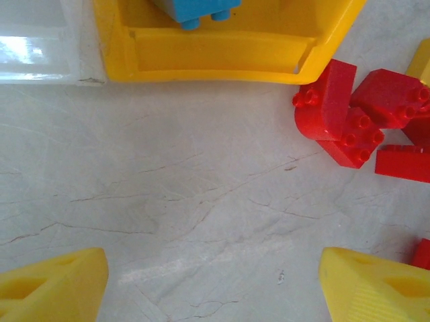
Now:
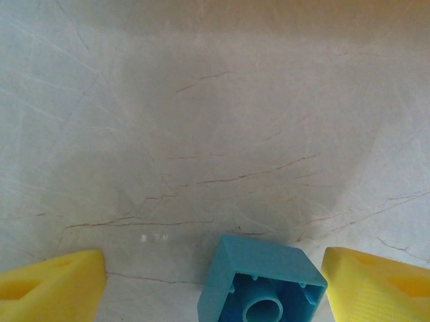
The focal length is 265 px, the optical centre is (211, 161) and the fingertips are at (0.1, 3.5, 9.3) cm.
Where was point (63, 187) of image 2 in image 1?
[67, 179]
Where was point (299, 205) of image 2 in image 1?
[197, 182]
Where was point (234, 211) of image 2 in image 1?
[160, 187]
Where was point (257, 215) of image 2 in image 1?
[174, 189]
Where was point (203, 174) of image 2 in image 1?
[141, 167]
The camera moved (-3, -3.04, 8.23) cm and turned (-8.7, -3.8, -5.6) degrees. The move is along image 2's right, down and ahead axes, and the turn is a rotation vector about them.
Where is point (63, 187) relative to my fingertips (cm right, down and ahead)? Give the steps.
In image 1: (67, 179)
Lens distortion: small
Without the rotation = (67, 179) rotated by (8.7, 3.8, 5.6) degrees = (89, 126)
Shift in y = 126 - 187 = -61 px
Pixels from centre = 126 - 161 = -35 px
Depth = (focal length * move down - pixels from centre * move ahead) / shift = (265 * (-3.04) - (-35) * 8.23) / (-61) = (-805.6 - (-288.05)) / (-61) = -517.55 / (-61) = 8.5 cm
Right of the camera = (x - centre x) * depth / focal length = (63 - 211) * 8.5 / 265 = -4.7 cm
Down from the camera = (y - centre y) * depth / focal length = (187 - 161) * 8.5 / 265 = 0.8 cm
From the fingertips = (right, down, depth) - fingertips = (-4.7, 0.8, 8.5) - (0.1, 3.5, 9.3) = (-4.8, -2.7, -0.8) cm
Is that point where the fingertips would close? no
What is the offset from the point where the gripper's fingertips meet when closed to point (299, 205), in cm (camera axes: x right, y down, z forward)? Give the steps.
In image 1: (197, 182)
Lens distortion: small
Without the rotation = (197, 182) rotated by (8.7, 3.8, 5.6) degrees = (215, 141)
Shift in x = 215 - 299 = -84 px
Pixels from centre = 215 - 211 = 4 px
Depth = (focal length * move right - pixels from centre * move ahead) / shift = (265 * (-3) - 4 * 8.23) / (-84) = (-795 - 32.92) / (-84) = -827.92 / (-84) = 9.9 cm
Right of the camera = (x - centre x) * depth / focal length = (299 - 211) * 9.9 / 265 = 3.3 cm
Down from the camera = (y - centre y) * depth / focal length = (205 - 161) * 9.9 / 265 = 1.6 cm
From the fingertips = (right, down, depth) - fingertips = (3.3, 1.6, 9.9) - (0.1, 3.5, 9.3) = (3.2, -1.9, 0.6) cm
Is that point where the fingertips would close? maybe
